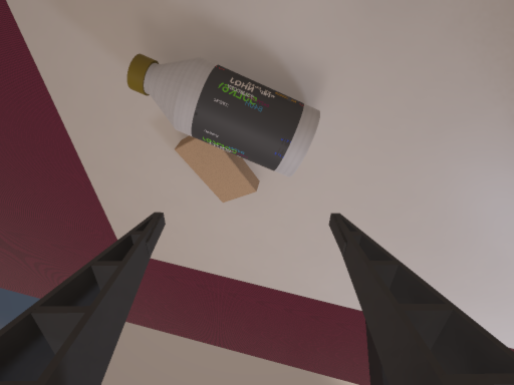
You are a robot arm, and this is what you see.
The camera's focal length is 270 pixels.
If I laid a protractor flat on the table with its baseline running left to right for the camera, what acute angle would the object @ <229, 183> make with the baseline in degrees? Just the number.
57
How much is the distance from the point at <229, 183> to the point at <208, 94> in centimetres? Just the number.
12.7
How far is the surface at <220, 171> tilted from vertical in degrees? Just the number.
90
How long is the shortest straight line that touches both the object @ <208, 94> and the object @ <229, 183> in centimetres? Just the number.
0.6
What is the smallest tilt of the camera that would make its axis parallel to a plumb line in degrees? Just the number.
45
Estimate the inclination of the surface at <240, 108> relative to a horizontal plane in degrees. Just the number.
42
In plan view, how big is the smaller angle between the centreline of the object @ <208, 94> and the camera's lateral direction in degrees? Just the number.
20
